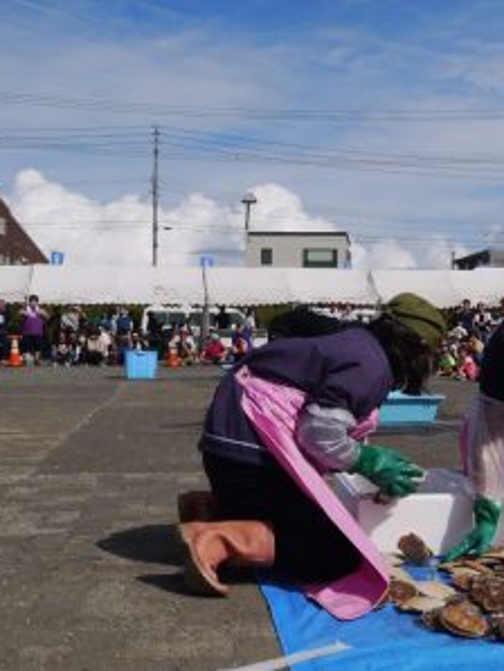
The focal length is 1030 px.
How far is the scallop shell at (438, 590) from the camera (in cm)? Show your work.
Endpoints: (416, 582), (454, 596)
Real span ≈ 15.5 cm
Span in the image = √((454 − 416)² + (596 − 582)²) = 40 px
Distance = focal length × real span / span in the image = 1030 × 15.5 / 40 = 399.1 cm
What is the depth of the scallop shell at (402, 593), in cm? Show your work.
Endpoints: (388, 592), (417, 592)
Real span ≈ 10.9 cm
Span in the image = 417 − 388 = 29 px
Distance = focal length × real span / span in the image = 1030 × 10.9 / 29 = 387.1 cm
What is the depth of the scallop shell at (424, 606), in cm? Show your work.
Endpoints: (395, 605), (445, 605)
Real span ≈ 17.9 cm
Span in the image = 445 − 395 = 50 px
Distance = focal length × real span / span in the image = 1030 × 17.9 / 50 = 368.7 cm
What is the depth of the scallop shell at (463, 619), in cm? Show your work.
Endpoints: (438, 620), (487, 620)
Real span ≈ 16.6 cm
Span in the image = 487 − 438 = 49 px
Distance = focal length × real span / span in the image = 1030 × 16.6 / 49 = 348.9 cm
